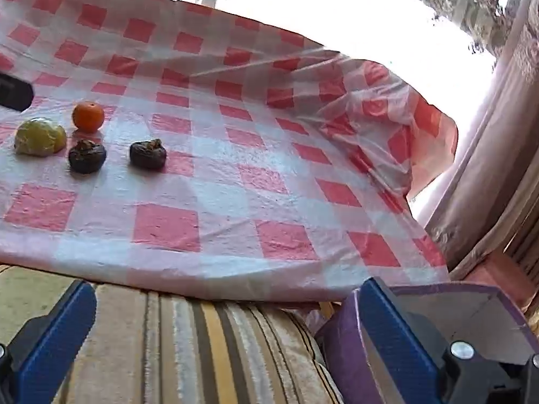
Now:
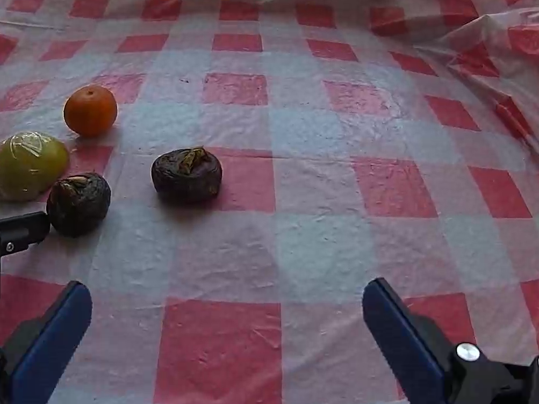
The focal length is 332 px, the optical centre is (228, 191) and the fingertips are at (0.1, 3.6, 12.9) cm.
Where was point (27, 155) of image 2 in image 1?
[48, 128]
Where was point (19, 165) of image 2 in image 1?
[43, 132]
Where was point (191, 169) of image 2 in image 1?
[153, 148]
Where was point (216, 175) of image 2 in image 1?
[164, 156]
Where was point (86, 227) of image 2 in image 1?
[93, 168]
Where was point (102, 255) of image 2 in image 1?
[100, 182]
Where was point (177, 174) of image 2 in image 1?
[146, 149]
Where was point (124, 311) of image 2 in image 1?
[114, 205]
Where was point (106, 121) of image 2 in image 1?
[98, 123]
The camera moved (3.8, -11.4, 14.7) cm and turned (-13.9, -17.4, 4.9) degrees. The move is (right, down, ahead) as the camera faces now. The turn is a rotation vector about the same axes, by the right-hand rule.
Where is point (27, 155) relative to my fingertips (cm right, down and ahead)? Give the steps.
In image 1: (48, 128)
Lens distortion: large, but it has little effect on this depth
Without the rotation = (48, 128) rotated by (13.9, 17.4, -4.9) degrees = (148, 62)
Shift in x = 148 - 27 = 121 px
Pixels from centre = 148 - 228 = -80 px
Depth = (focal length · move right - pixels from centre · move ahead) / shift = (332 · 3.8 - (-80) · 14.7) / 121 = (1261.6 - (-1176)) / 121 = 2437.6 / 121 = 20.1 cm
Right of the camera ≈ -14.1 cm
Down from the camera ≈ -2.5 cm
Offset = (right, down, depth) - fingertips = (-14.1, -2.5, 20.1) - (0.1, 3.6, 12.9) = (-14.2, -6.1, 7.2) cm
If I closed now, would that point be between the fingertips? no
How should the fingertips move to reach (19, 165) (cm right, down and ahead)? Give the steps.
In image 1: (43, 132)
Lens distortion: large, but it has little effect on this depth
Without the rotation = (43, 132) rotated by (13.9, 17.4, -4.9) degrees = (145, 67)
Shift in x = 145 - 19 = 126 px
Pixels from centre = 145 - 228 = -83 px
Depth = (focal length · move right - pixels from centre · move ahead) / shift = (332 · 3.8 - (-83) · 14.7) / 126 = (1261.6 - (-1220.1)) / 126 = 2481.7 / 126 = 19.7 cm
Right of the camera ≈ -14.5 cm
Down from the camera ≈ -1.8 cm
Offset = (right, down, depth) - fingertips = (-14.5, -1.8, 19.7) - (0.1, 3.6, 12.9) = (-14.6, -5.4, 6.8) cm
If I closed now, would that point be between the fingertips? no
